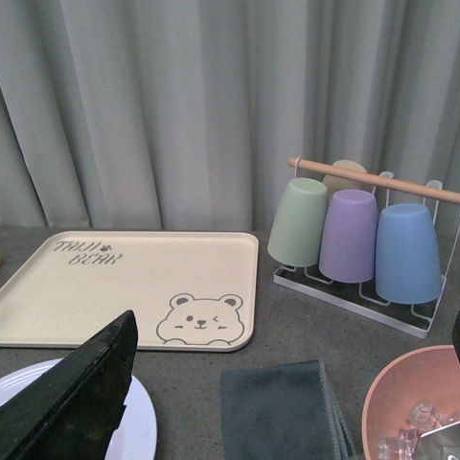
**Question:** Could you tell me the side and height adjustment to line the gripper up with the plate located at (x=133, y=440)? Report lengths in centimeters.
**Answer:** Left by 12.2 centimeters; down by 27.1 centimeters.

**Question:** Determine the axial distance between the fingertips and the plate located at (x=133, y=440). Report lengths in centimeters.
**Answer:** Approximately 13.2 centimeters.

